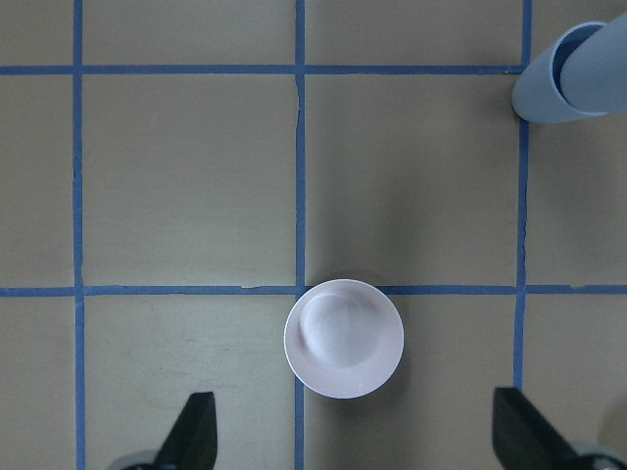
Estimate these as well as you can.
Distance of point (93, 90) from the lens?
Approximately 484 millimetres.
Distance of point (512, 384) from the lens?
Approximately 495 millimetres.
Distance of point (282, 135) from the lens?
Approximately 487 millimetres.
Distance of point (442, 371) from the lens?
Approximately 494 millimetres.
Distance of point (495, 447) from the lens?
Approximately 146 millimetres.
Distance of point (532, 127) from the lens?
Approximately 488 millimetres.
